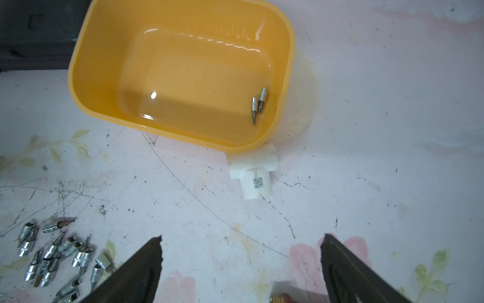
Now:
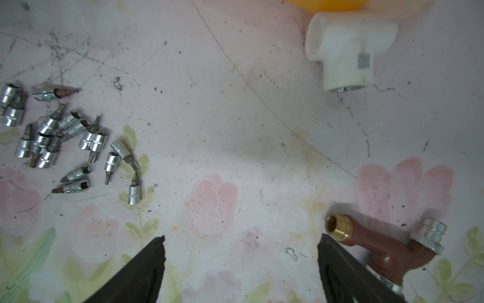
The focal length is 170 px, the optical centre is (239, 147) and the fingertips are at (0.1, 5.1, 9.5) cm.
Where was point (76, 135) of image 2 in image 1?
[70, 255]
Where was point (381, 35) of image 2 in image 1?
[267, 163]
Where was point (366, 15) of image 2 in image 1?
[254, 152]
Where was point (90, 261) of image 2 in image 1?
out of view
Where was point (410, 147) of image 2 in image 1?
[324, 225]
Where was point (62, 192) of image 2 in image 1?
out of view
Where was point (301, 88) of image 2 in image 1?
[232, 193]
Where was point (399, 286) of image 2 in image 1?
out of view
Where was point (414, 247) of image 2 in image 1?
out of view
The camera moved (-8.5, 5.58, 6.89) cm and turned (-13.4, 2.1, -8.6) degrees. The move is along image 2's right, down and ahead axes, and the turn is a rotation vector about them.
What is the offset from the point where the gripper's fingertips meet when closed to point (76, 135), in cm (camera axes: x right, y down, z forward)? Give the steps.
Same point in image 1: (70, 255)
Lens distortion: small, but non-square pixels can throw off triangulation
Depth by eye ≈ 17.2 cm
Right of the camera ≈ -16.7 cm
Down from the camera ≈ -1.2 cm
From the fingertips = (right, down, depth) - fingertips = (-16.7, -1.2, 17.2) - (0.1, 5.1, 9.5) = (-16.8, -6.3, 7.7) cm
Between the fingers? no
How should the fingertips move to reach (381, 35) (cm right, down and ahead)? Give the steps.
Same point in image 1: (267, 163)
Lens distortion: small
With the camera's turn undone = (267, 163) rotated by (13.4, -2.1, 8.6) degrees = (261, 127)
Parallax in x = 261 - 381 = -120 px
Pixels from centre = 261 - 239 = 22 px
Depth = (focal length × move right - pixels from centre × move ahead) / parallax = (170 × (-8.5) - 22 × 6.89) / (-120) = (-1445 - 151.58) / (-120) = -1596.58 / (-120) = 13.3 cm
Right of the camera ≈ 11.2 cm
Down from the camera ≈ -8.3 cm
From the fingertips = (right, down, depth) - fingertips = (11.2, -8.3, 13.3) - (0.1, 5.1, 9.5) = (11.1, -13.4, 3.8) cm
Between the fingers? no
